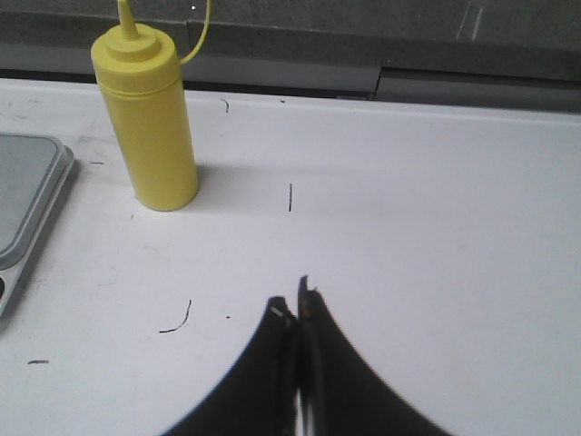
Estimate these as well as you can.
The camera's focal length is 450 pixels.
Left or right: where is the seasoning bottle relative to the jaws? Answer: left
Distance the end effector must still advance to draw level with the seasoning bottle, in centimeters? Answer: 24.8
